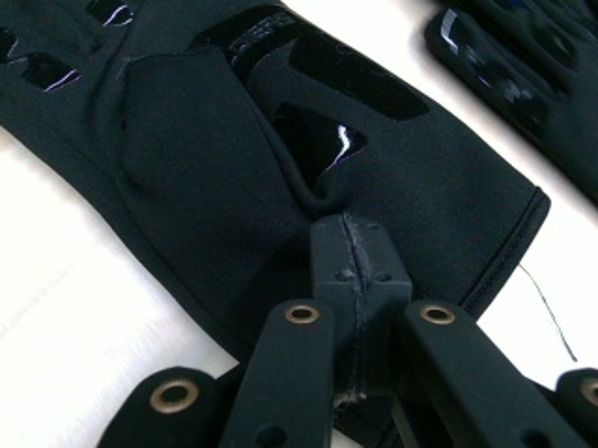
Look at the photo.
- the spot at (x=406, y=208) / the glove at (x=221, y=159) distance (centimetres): 5.0
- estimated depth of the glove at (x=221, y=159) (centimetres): 10.8
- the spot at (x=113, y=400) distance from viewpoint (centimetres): 10.7
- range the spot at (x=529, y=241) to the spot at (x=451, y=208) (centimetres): 2.7
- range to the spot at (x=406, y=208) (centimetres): 10.6
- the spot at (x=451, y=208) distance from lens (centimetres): 10.8
